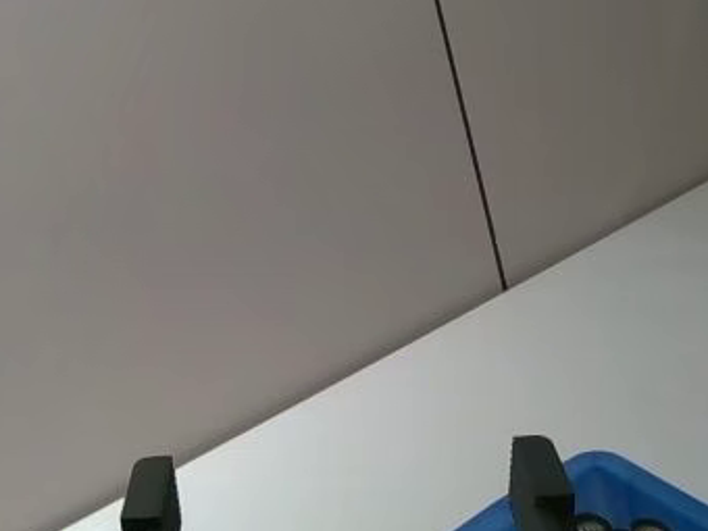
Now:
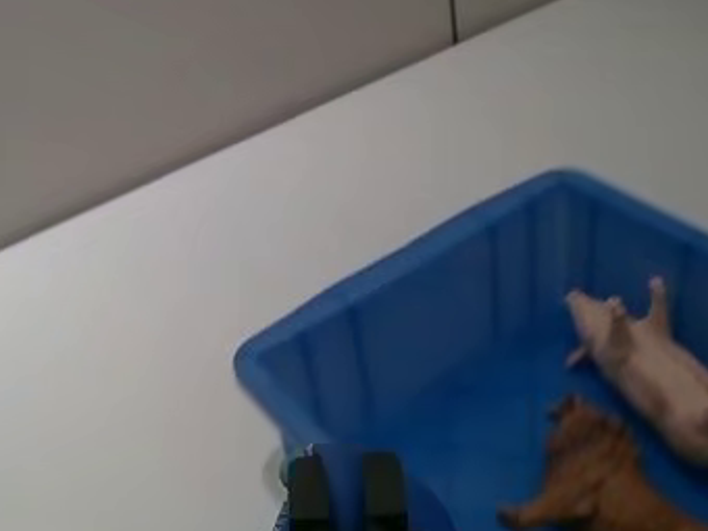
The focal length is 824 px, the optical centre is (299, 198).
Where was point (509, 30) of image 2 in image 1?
[556, 273]
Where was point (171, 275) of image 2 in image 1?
out of view
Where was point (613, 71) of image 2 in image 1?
[664, 314]
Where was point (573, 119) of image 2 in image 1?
[625, 371]
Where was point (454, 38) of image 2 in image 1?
[503, 284]
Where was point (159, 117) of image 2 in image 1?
[207, 390]
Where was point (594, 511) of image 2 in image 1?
out of view
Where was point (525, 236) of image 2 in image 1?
hidden
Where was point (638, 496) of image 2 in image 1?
out of view
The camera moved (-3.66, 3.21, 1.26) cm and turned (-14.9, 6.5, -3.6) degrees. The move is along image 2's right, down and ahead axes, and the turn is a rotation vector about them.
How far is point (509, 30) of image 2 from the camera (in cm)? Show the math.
In image 1: (556, 273)
Lens distortion: small
Corrected for the turn = (556, 273) rotated by (14.9, -6.5, 3.6) degrees = (459, 71)
Shift in x = 459 - 509 = -50 px
Pixels from centre = 459 - 299 = 160 px
Depth = (focal length × move right - pixels from centre × move ahead) / shift = (824 × (-3.66) - 160 × 1.26) / (-50) = (-3015.84 - 201.6) / (-50) = -3217.44 / (-50) = 64.3 cm
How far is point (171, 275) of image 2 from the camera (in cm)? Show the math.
In image 1: out of view, so can't triangulate
Depth ≈ 46.0 cm
